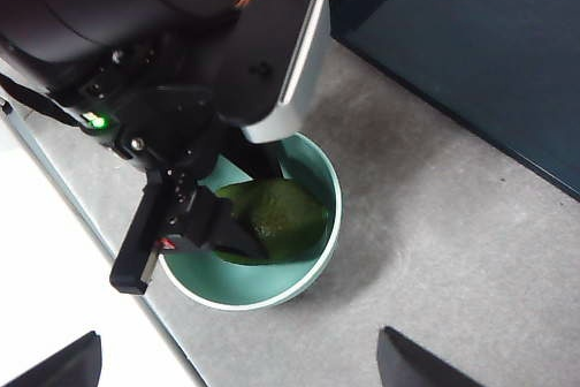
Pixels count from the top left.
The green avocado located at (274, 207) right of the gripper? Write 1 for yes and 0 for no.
1
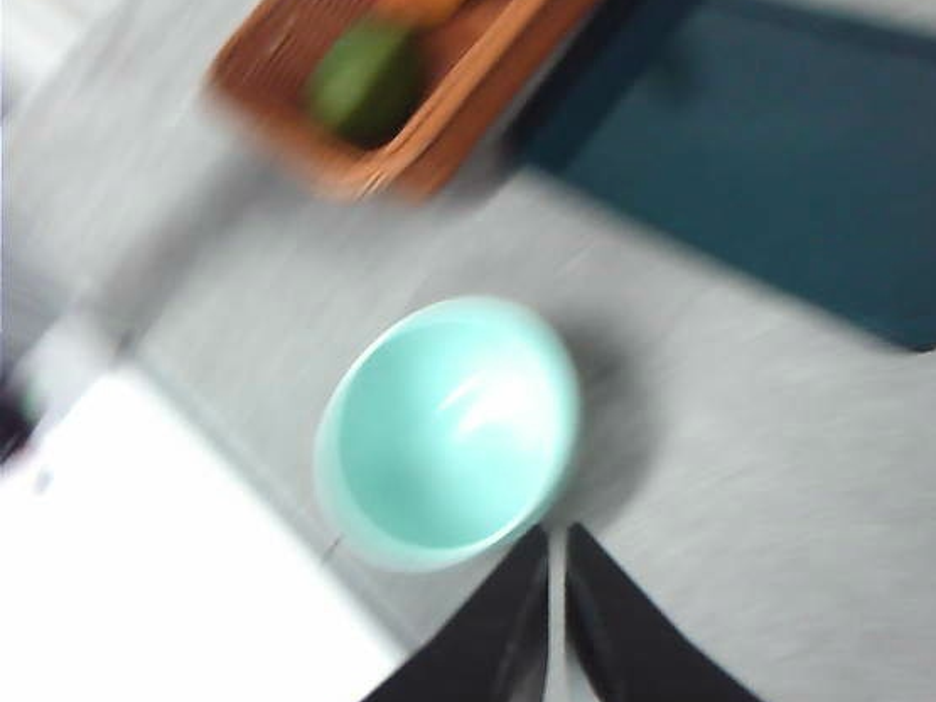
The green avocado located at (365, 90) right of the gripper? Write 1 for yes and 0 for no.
0
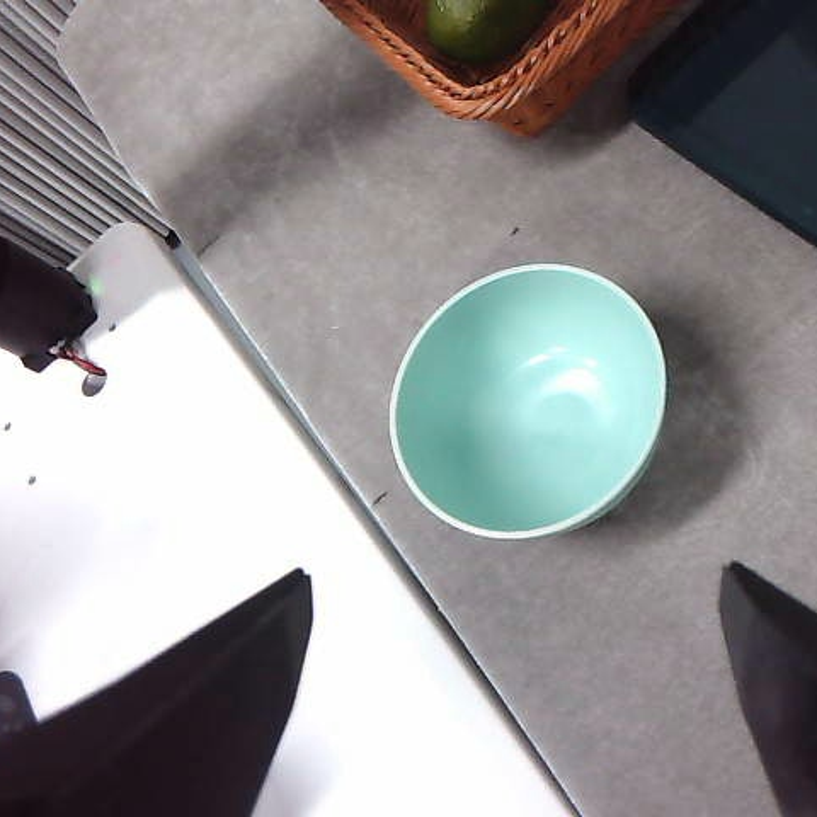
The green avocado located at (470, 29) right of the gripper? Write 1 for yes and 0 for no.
0
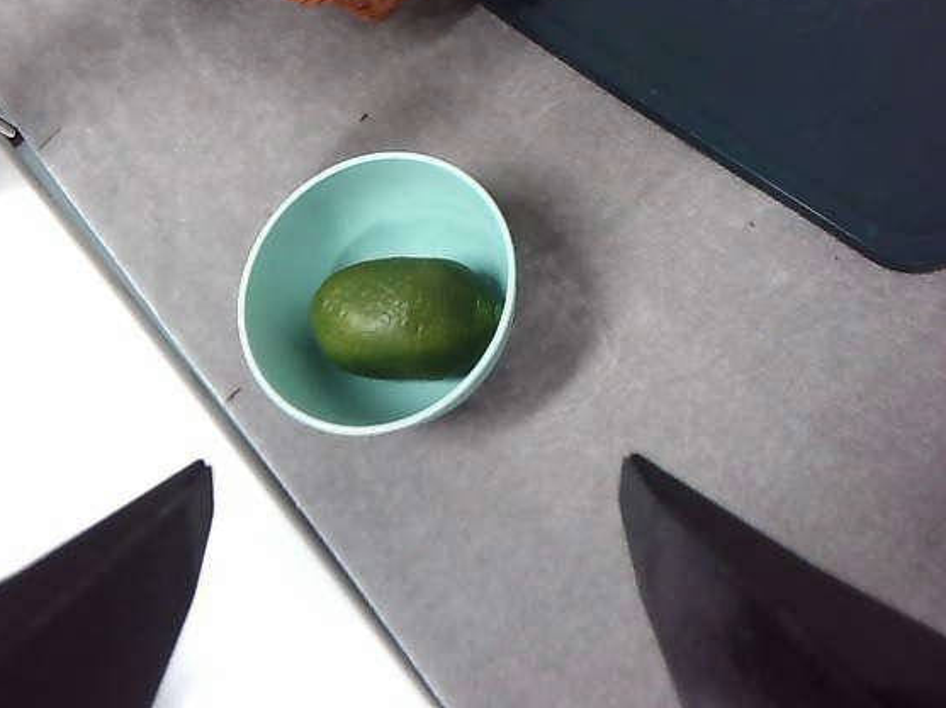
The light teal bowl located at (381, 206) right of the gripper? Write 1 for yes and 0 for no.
0
